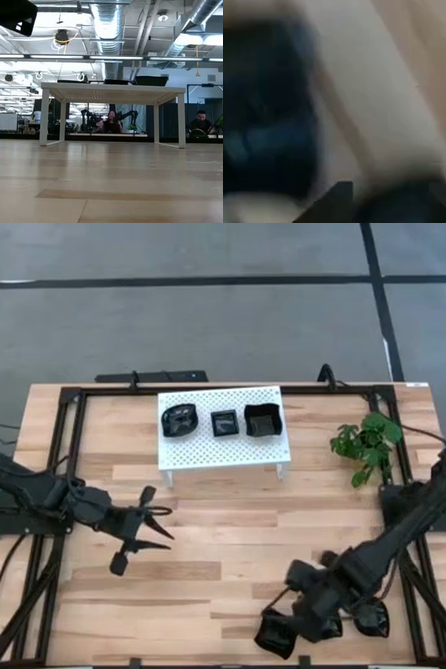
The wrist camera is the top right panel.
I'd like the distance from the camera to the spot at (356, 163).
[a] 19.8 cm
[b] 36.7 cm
[a]
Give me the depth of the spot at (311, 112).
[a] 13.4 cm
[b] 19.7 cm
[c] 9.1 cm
[b]
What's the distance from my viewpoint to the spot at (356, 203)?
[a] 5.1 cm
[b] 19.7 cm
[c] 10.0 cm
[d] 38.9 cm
[b]
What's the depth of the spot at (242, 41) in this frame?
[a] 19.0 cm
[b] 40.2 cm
[a]
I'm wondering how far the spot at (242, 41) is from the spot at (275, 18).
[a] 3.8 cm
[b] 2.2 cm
[b]
